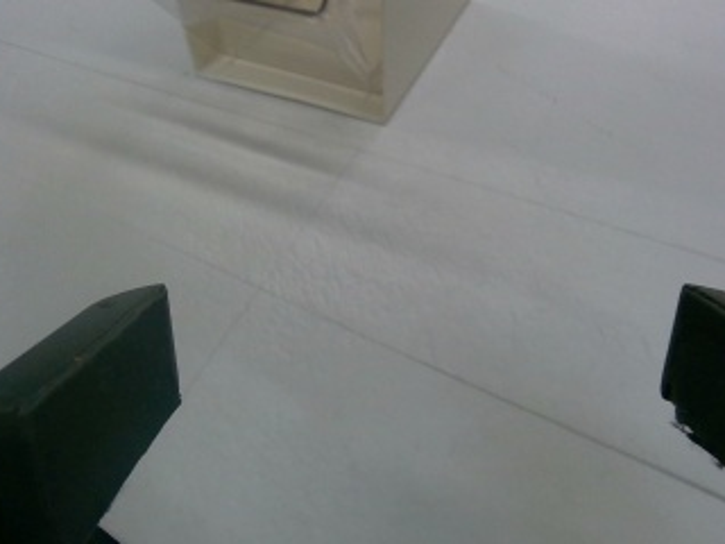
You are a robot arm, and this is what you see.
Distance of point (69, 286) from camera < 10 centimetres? No.
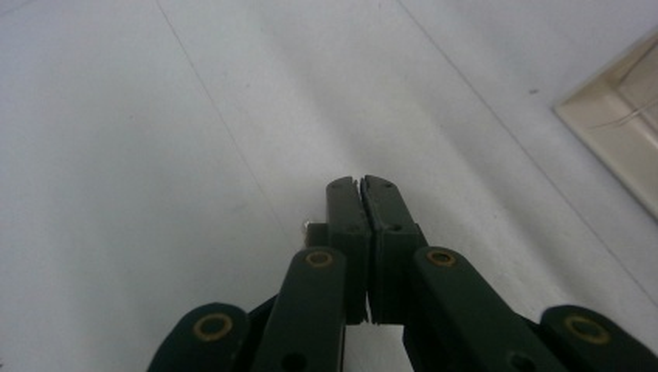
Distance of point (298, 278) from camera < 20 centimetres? Yes.
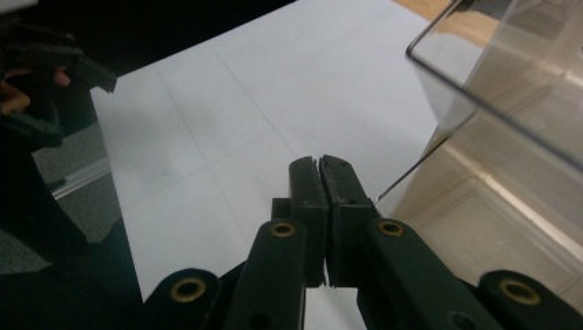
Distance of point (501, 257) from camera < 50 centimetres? Yes.
